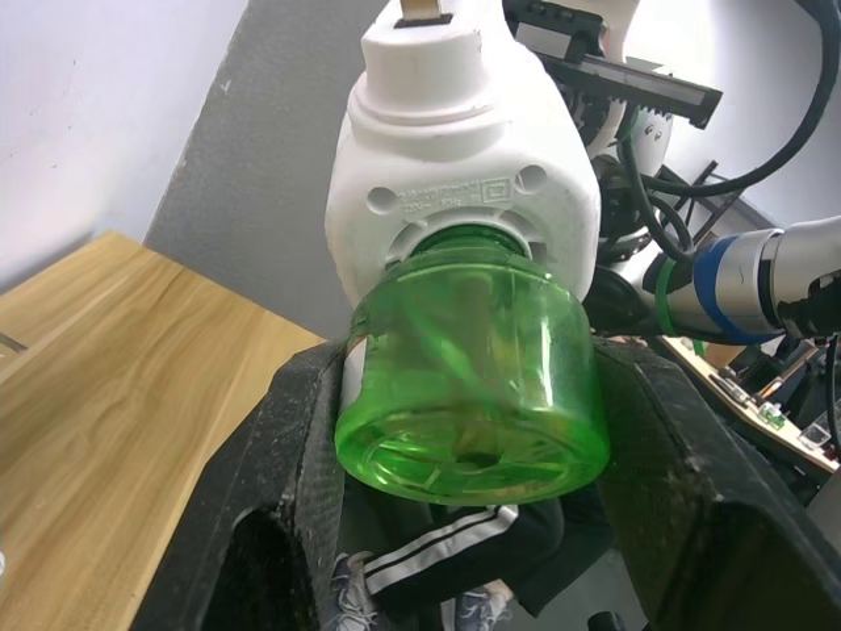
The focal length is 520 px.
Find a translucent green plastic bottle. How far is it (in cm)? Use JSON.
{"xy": [471, 400], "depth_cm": 6.9}
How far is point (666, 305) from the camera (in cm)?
32.2
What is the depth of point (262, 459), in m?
0.063
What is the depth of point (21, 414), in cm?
34.0
